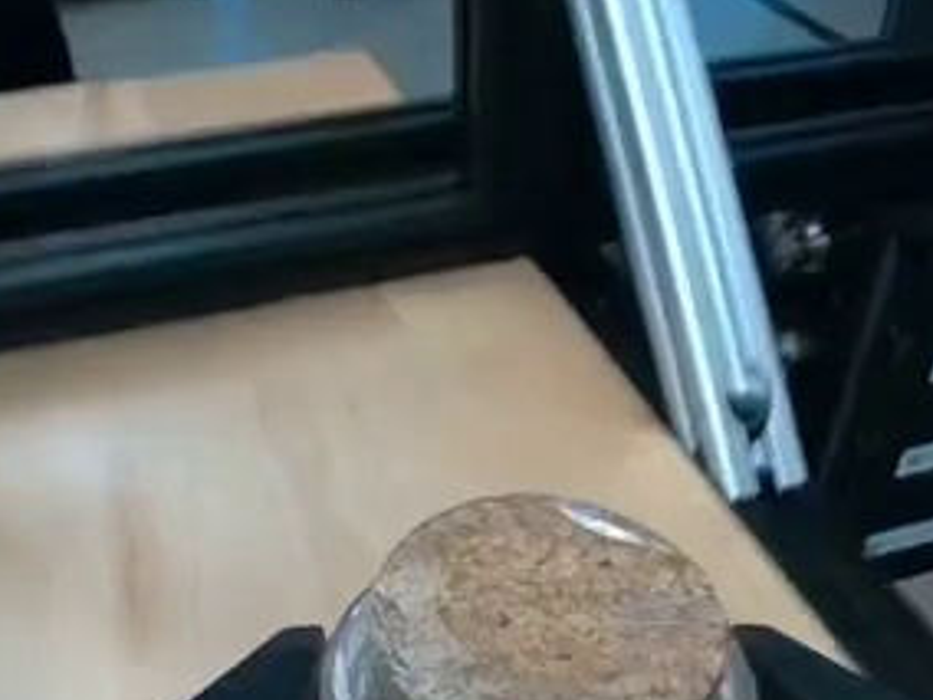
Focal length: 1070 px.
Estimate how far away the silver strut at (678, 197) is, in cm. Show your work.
True span: about 2.6 cm
Edges: (618, 212), (733, 184)
Span in pixels = sqrt((733 - 618)^2 + (212 - 184)^2) = 118 px
Depth = focal length * true span / span in pixels = 1070 * 2.6 / 118 = 23.6 cm
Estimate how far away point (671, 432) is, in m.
0.243
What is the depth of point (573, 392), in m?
0.255
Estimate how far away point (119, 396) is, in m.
0.258
